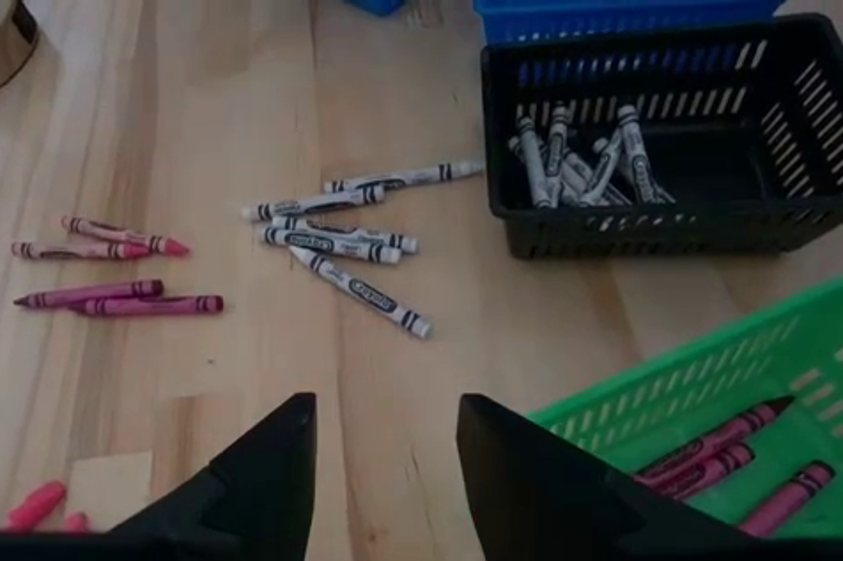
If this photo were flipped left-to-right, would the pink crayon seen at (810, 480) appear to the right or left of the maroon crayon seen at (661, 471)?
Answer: Left
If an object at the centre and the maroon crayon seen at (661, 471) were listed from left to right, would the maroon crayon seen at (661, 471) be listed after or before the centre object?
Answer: After
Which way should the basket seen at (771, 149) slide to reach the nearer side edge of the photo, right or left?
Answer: Right
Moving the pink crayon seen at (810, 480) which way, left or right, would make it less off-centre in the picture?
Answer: Left
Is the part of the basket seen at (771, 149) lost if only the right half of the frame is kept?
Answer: No
